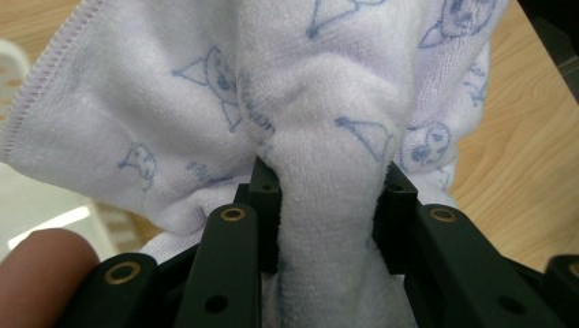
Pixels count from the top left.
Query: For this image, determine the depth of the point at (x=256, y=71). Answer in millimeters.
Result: Somewhere near 77 millimeters.
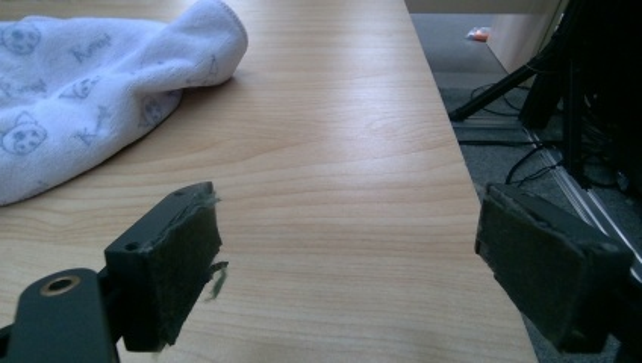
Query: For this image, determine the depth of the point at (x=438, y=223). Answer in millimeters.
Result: Somewhere near 155 millimeters.
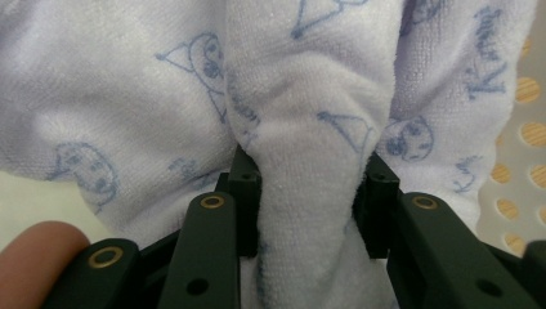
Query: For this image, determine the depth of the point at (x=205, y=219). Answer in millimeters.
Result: Somewhere near 67 millimeters.
